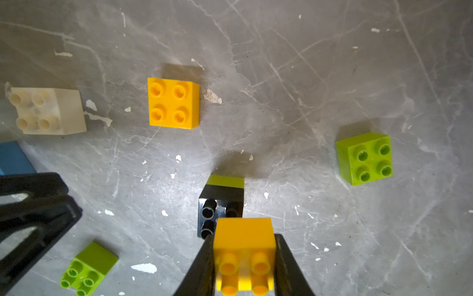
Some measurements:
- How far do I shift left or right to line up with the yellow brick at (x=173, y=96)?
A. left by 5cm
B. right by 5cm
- A. left by 5cm
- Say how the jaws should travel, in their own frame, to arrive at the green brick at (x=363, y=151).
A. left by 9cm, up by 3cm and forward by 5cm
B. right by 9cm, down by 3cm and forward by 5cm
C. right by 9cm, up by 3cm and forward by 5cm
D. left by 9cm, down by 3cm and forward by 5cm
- C. right by 9cm, up by 3cm and forward by 5cm
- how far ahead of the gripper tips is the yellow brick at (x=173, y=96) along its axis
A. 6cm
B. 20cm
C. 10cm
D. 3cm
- A. 6cm
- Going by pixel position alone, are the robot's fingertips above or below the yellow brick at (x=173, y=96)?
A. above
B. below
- B. below
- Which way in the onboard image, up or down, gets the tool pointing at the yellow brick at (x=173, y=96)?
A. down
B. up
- B. up
